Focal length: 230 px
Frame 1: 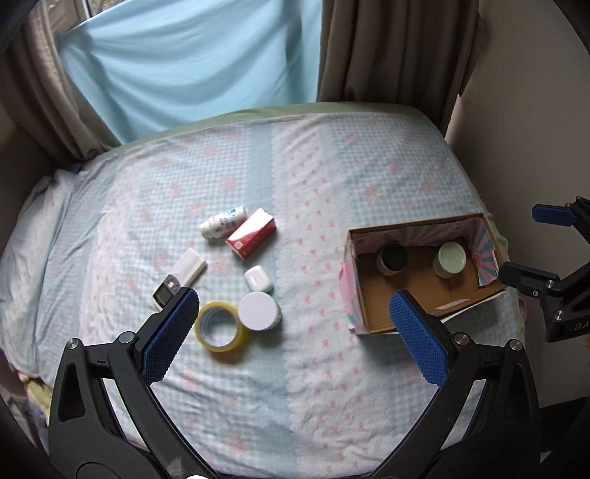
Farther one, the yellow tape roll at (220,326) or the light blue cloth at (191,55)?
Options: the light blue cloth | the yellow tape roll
the light blue cloth
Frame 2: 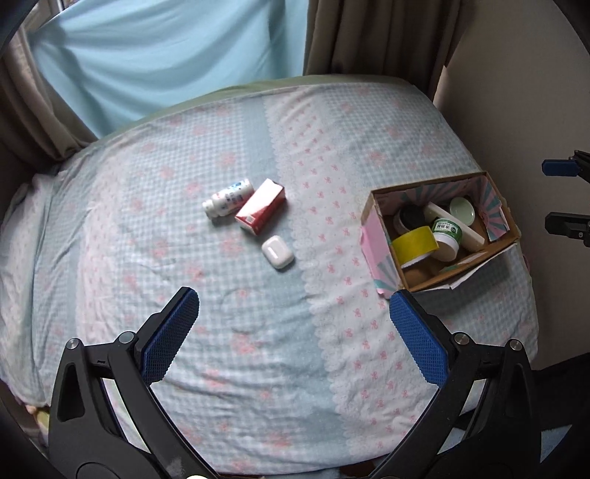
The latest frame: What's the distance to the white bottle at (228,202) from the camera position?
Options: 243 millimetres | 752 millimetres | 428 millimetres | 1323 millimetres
428 millimetres
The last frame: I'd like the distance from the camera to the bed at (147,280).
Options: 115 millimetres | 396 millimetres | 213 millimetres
396 millimetres
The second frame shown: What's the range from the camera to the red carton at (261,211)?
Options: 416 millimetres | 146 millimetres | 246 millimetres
416 millimetres
